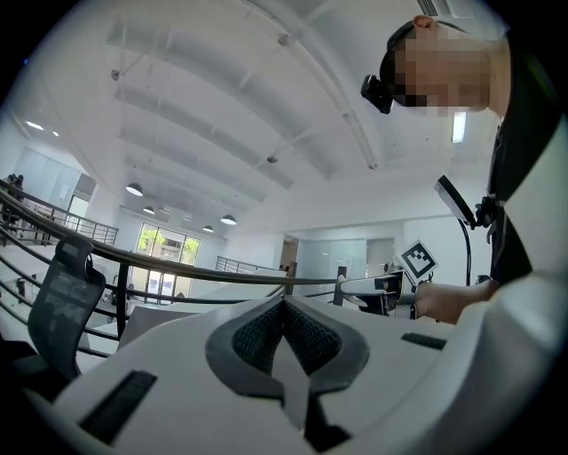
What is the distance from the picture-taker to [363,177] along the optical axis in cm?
289.0

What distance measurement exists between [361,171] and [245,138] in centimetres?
300.2

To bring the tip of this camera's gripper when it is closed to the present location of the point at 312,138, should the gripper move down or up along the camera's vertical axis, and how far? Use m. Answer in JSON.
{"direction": "up", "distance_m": 2.013}

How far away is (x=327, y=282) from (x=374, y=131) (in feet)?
9.405

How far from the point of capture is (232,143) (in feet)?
10.143

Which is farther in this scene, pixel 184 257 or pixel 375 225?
pixel 184 257

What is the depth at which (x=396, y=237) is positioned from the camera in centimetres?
356.1

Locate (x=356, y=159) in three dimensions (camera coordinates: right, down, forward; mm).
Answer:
(1747, -1673, 2774)

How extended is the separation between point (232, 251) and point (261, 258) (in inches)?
96.52

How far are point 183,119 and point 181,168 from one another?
219.9 centimetres

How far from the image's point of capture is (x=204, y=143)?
3.043 meters

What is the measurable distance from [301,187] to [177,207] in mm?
6129

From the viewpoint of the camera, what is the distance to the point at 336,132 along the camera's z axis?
2.267 m

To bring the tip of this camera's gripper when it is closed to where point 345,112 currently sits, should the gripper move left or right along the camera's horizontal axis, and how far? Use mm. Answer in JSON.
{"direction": "right", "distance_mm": 990}

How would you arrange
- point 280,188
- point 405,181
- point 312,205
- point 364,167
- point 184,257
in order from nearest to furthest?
point 405,181
point 364,167
point 312,205
point 280,188
point 184,257

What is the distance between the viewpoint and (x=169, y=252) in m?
6.045

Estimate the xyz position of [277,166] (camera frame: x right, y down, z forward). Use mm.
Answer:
(-172, -1859, 3760)

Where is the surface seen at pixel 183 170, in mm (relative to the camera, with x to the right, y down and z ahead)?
(-3660, -2176, 4037)

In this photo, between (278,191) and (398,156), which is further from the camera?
(278,191)

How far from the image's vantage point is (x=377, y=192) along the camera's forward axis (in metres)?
2.570

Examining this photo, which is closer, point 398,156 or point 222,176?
point 398,156

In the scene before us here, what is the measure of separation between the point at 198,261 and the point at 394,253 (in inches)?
349.22

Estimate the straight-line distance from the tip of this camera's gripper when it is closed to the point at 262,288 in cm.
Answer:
323.4

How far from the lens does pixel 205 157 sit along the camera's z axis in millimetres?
3605

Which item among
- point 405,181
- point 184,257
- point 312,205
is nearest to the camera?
point 405,181

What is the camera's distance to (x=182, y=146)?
310.0cm

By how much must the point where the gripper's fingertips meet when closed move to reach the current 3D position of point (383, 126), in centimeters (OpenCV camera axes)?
(179.0, -189.3, 160.8)
